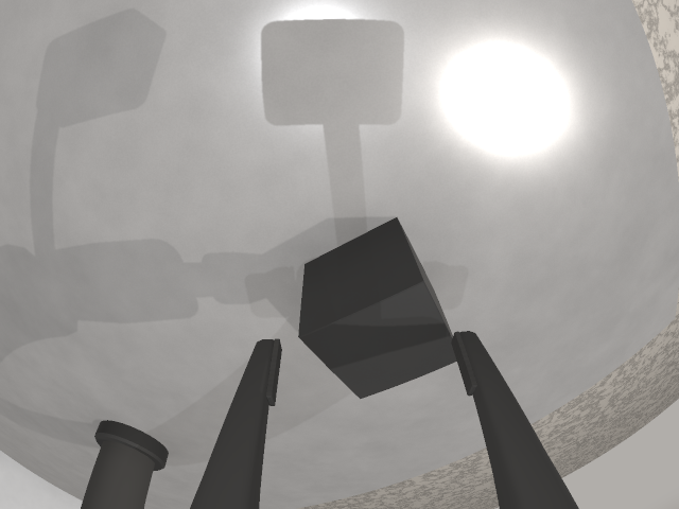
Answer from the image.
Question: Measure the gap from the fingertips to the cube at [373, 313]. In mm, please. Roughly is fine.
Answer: 12

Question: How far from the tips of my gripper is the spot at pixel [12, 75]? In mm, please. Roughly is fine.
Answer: 230

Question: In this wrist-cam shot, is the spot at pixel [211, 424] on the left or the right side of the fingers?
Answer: left

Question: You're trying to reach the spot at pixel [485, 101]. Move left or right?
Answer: right

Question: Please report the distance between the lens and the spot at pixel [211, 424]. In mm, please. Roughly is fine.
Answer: 253

